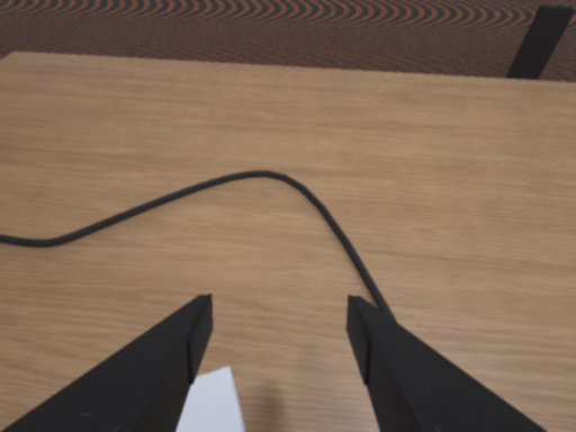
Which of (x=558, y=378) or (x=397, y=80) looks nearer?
(x=558, y=378)

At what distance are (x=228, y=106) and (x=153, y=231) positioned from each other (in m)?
0.193

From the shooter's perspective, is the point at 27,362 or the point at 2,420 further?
the point at 27,362

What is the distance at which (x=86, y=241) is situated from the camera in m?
0.262

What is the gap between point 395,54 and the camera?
93.47 inches

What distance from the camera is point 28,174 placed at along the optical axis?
1.029 ft

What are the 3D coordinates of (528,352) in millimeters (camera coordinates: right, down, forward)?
(143, 82, 208)

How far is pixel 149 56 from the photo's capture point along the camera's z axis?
2.303 m

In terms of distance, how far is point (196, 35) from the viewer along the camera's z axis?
2.571 meters

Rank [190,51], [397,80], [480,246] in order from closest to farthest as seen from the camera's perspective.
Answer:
[480,246] → [397,80] → [190,51]

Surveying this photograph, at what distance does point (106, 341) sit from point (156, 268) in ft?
0.183

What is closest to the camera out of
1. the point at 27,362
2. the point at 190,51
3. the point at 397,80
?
the point at 27,362

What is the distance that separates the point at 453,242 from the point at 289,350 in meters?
0.151

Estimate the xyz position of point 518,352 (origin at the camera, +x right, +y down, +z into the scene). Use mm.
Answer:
(137, 81, 208)

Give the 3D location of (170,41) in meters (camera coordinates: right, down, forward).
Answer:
(-0.840, -1.250, 2.492)

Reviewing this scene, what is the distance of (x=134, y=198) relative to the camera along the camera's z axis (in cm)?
29.4

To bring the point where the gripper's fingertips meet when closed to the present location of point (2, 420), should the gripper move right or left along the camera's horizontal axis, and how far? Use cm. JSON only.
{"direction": "left", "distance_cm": 14.4}

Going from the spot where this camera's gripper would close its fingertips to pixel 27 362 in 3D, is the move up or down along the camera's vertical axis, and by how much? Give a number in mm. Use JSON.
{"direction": "down", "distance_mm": 45}

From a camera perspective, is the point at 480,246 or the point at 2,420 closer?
the point at 2,420

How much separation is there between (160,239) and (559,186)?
34.6cm

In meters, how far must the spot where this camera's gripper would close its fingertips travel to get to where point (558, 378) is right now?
0.174

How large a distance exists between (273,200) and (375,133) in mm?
146

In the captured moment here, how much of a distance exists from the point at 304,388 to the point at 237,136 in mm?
250

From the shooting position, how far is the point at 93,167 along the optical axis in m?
0.322

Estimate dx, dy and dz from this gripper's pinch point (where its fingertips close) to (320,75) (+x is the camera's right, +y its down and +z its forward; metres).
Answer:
(0.045, -0.223, 0.313)

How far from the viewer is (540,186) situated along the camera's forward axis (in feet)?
1.021

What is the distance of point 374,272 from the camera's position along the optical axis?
0.246 m
